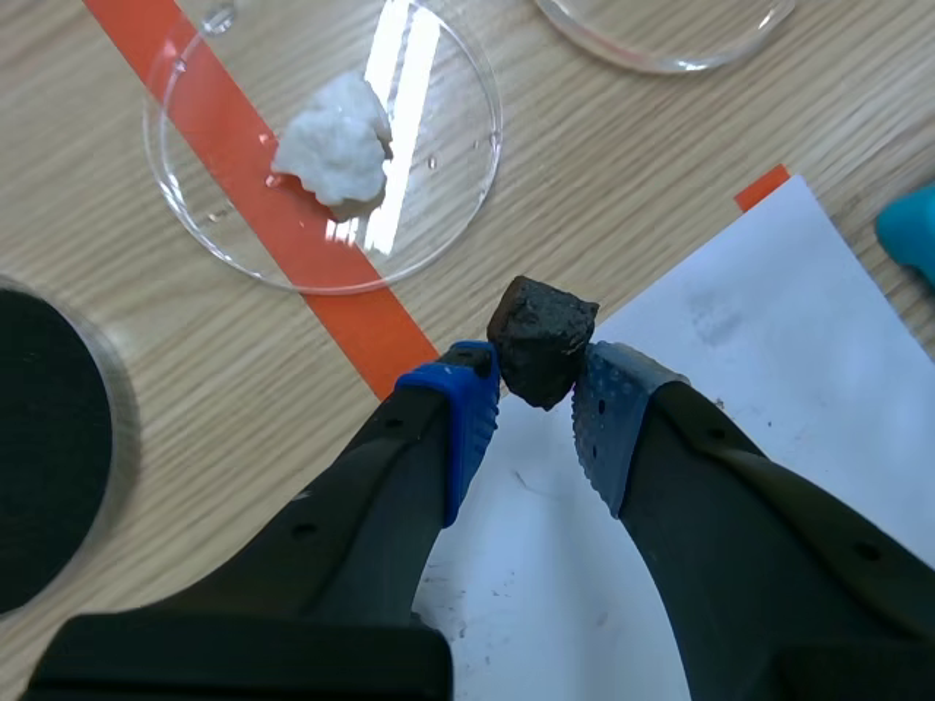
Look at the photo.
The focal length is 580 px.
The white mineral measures 0.025 m across.
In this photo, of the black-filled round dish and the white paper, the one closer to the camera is the black-filled round dish.
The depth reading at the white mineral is 0.142 m.
